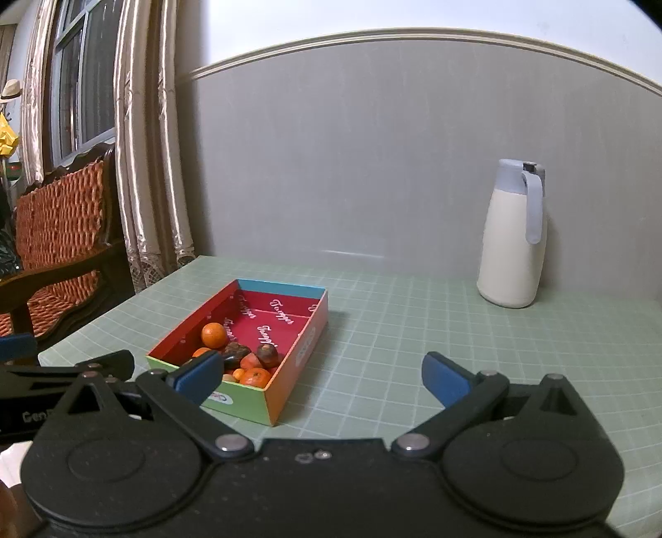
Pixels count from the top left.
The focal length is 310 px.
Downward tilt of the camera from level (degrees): 22
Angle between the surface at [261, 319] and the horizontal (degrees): 1
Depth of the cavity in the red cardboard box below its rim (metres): 0.054
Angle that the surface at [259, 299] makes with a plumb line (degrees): 4
